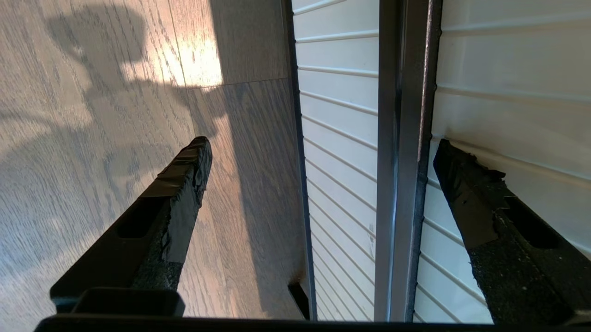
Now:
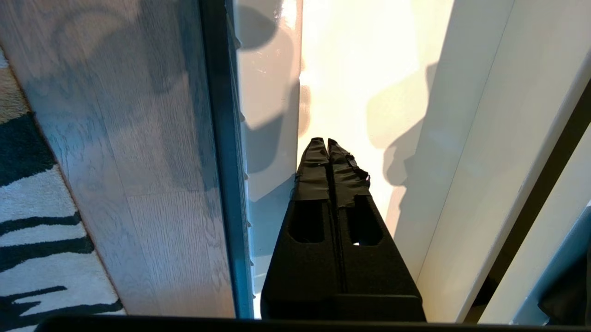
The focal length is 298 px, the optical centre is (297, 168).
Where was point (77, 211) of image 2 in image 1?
out of view
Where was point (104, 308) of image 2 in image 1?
out of view
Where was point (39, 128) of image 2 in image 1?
out of view
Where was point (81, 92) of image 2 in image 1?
out of view
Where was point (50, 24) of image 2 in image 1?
out of view
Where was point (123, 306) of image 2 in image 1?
out of view
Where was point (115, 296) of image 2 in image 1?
out of view
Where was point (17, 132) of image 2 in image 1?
out of view
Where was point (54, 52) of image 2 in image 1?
out of view
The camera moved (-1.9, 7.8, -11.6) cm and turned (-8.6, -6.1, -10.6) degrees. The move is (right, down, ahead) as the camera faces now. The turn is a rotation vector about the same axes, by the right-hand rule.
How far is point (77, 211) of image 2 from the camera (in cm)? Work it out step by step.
Match in image 1: out of view, so can't triangulate
Estimated depth ≈ 52.6 cm
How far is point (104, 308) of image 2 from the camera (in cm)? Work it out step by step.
Match in image 1: out of view, so can't triangulate
Estimated depth ≈ 65.3 cm
